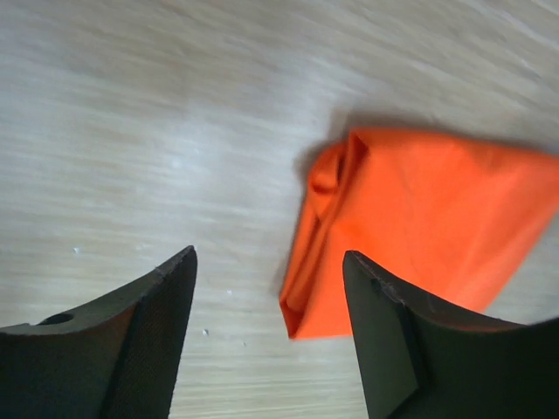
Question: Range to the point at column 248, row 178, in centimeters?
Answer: 24.4 cm

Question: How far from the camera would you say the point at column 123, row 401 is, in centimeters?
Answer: 7.4 cm

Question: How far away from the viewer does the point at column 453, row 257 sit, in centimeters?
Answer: 30.9 cm

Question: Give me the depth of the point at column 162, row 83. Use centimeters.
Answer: 19.7 cm

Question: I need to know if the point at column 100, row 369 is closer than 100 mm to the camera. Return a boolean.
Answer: true

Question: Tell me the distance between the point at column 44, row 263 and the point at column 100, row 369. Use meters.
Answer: 0.223 m

